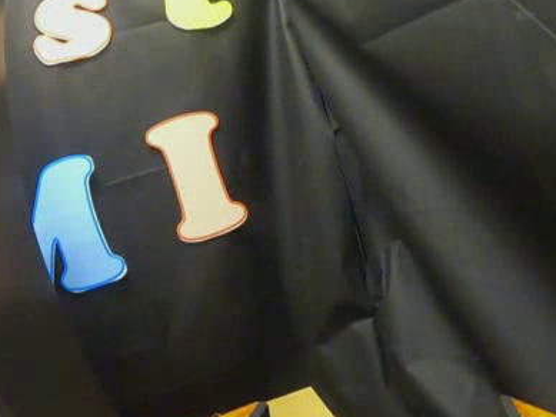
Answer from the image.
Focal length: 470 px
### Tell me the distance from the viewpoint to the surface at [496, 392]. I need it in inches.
27.1

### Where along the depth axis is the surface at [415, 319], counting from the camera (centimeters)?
86.9

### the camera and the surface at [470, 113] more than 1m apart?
no

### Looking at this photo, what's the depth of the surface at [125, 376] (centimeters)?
87.6

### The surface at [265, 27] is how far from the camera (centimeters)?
109.3

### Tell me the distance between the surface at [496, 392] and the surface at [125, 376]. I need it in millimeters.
742

